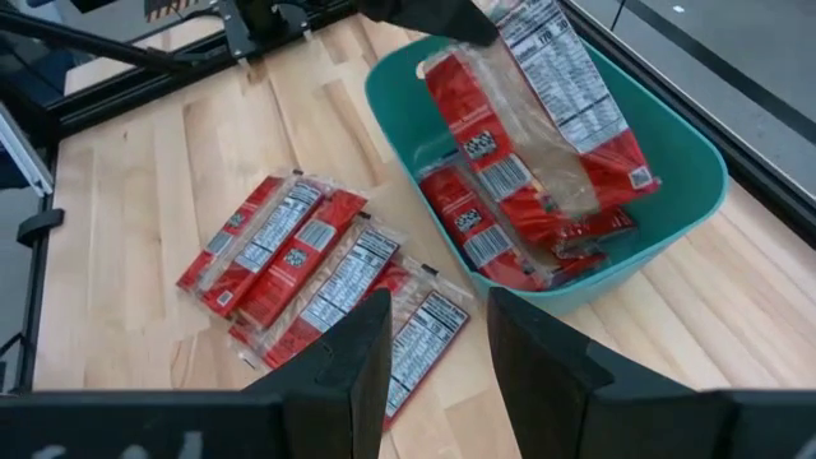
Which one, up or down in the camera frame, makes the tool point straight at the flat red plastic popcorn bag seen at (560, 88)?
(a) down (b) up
b
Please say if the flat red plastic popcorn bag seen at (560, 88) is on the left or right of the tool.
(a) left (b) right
b
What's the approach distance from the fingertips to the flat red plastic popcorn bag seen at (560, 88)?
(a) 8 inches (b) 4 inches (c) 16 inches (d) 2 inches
a
